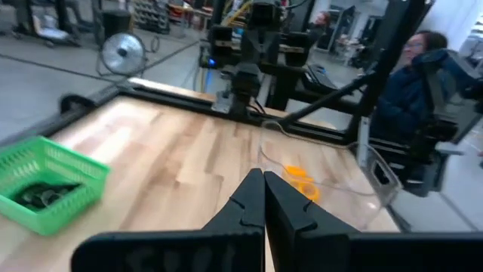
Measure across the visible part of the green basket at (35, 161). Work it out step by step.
True size: about 13.0 cm
Opposite edges: (26, 227), (63, 146)
Size in pixels = sqrt((63 - 26)^2 + (227 - 146)^2) = 89 px
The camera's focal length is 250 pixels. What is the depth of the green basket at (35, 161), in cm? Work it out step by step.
Distance = focal length * true size / size in pixels = 250 * 13.0 / 89 = 36.5 cm
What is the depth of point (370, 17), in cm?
349.5
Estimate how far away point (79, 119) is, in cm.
57.4
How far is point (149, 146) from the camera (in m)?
0.543
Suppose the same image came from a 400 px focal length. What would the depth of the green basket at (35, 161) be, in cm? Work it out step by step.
Distance = focal length * true size / size in pixels = 400 * 13.0 / 89 = 58.4 cm
